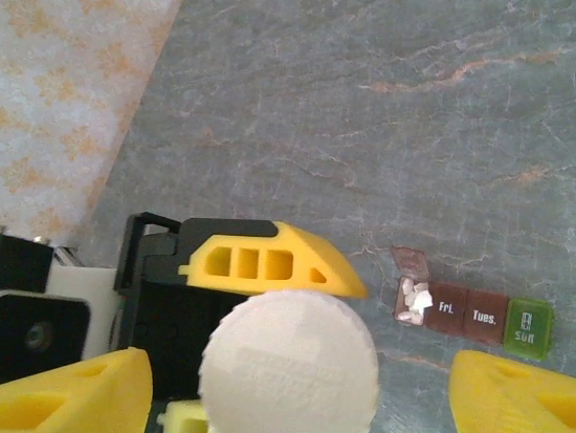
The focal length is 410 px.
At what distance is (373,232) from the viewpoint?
15.27 inches

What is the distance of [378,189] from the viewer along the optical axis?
1.286 feet

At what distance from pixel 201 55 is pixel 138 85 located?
17.3 cm

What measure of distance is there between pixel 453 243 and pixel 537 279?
0.068 metres

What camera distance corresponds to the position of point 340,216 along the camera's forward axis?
41.0 centimetres

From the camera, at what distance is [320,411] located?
90 millimetres

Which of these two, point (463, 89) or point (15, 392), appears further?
point (463, 89)

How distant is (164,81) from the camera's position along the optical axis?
610mm

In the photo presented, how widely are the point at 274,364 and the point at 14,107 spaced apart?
0.639m

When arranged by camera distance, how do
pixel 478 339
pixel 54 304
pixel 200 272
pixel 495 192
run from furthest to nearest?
pixel 495 192 → pixel 478 339 → pixel 200 272 → pixel 54 304

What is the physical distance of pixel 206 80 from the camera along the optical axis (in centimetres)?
55.8

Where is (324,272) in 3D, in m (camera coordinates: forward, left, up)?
(0.140, -0.012, -0.019)

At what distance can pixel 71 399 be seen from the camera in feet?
0.225

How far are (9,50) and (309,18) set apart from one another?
0.397m

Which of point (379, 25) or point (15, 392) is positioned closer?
point (15, 392)

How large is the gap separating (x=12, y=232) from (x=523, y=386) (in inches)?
29.21

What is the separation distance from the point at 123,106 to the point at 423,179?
528 mm

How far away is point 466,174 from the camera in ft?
1.140

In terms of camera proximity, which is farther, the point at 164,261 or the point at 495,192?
the point at 495,192

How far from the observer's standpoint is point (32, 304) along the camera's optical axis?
0.117 meters

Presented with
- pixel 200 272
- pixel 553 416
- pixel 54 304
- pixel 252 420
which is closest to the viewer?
pixel 553 416

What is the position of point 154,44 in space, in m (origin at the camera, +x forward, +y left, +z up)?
(0.674, 0.219, 0.282)

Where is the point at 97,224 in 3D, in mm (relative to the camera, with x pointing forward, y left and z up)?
(648, 298, -13)
